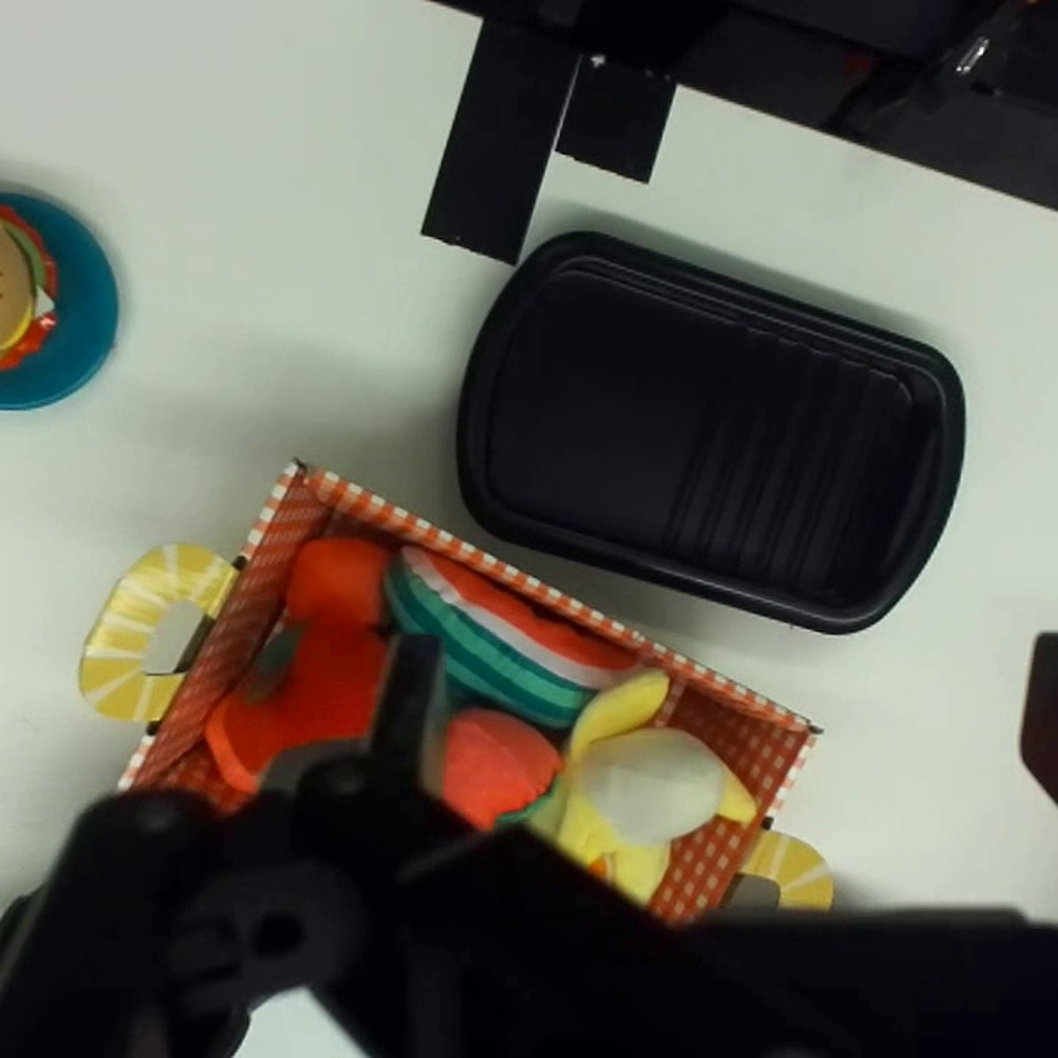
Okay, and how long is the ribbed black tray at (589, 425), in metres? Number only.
0.258
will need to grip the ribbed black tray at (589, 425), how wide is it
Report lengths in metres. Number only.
0.155
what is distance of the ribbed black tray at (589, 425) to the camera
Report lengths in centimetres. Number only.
55.1
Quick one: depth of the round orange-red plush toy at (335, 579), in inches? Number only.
19.3
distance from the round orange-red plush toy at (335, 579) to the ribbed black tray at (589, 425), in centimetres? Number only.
15.4
